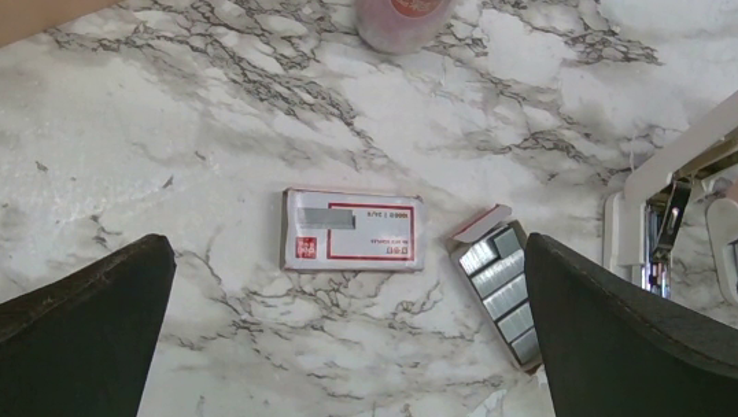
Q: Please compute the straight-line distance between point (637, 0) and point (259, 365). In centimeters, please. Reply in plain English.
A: Somewhere around 31.7 centimeters.
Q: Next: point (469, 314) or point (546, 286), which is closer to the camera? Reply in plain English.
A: Should be point (546, 286).
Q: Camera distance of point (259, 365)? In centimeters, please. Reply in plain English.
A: 28.4 centimeters.
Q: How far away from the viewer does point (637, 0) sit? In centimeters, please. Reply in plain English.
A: Depth: 37.0 centimeters.
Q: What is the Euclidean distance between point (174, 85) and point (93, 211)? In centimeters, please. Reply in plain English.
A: The distance is about 7.1 centimeters.
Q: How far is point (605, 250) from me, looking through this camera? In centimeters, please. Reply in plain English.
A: It's about 33.7 centimeters away.
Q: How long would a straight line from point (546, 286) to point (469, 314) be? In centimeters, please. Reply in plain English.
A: About 18.7 centimeters apart.
